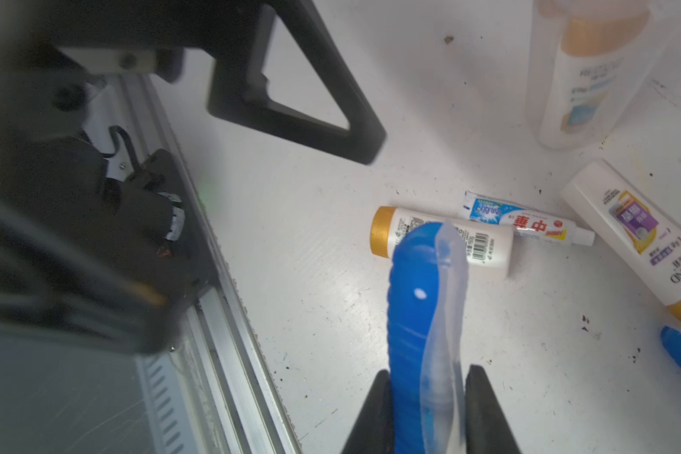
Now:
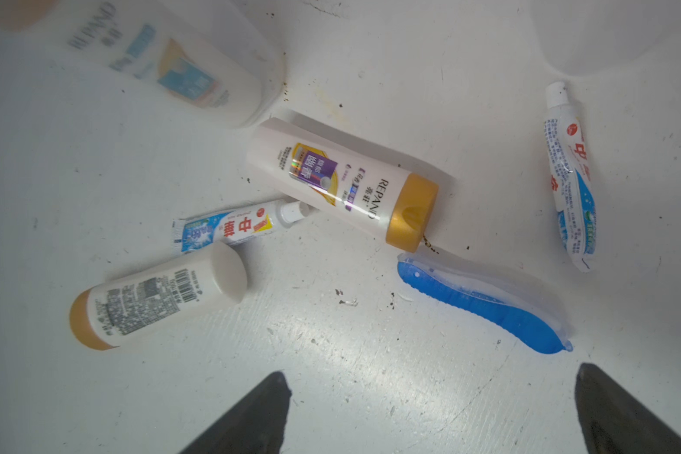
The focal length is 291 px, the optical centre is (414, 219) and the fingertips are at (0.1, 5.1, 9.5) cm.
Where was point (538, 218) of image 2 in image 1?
out of view
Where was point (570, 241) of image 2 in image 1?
out of view
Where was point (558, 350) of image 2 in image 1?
out of view
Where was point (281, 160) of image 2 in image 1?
[607, 196]
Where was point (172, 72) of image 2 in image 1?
[587, 105]
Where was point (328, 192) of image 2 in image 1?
[640, 241]
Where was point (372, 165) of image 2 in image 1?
out of view
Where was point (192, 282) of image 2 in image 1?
[487, 247]
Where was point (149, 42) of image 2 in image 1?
[603, 85]
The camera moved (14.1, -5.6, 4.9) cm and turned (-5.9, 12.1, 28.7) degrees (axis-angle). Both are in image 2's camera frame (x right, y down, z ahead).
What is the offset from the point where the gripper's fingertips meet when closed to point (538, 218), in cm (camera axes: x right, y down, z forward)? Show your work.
Match in image 1: out of view, so can't triangulate
Estimated depth ≈ 17.8 cm
Right of the camera = (x - centre x) · depth / focal length = (538 - 414) · 17.8 / 291 = 7.6 cm
Down from the camera = (y - centre y) · depth / focal length = (218 - 219) · 17.8 / 291 = -0.1 cm
Offset = (right, down, depth) - fingertips = (7.6, -0.1, 17.8) - (0.1, 5.1, 9.5) = (7.5, -5.2, 8.3) cm
Between the fingers? no
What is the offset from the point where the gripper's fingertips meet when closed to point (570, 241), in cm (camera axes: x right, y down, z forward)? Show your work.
Match in image 1: out of view, so can't triangulate
Estimated depth ≈ 16.6 cm
Right of the camera ≈ 8.8 cm
Down from the camera ≈ 1.1 cm
Offset = (right, down, depth) - fingertips = (8.8, 1.1, 16.6) - (0.1, 5.1, 9.5) = (8.7, -4.0, 7.1) cm
Between the fingers? no
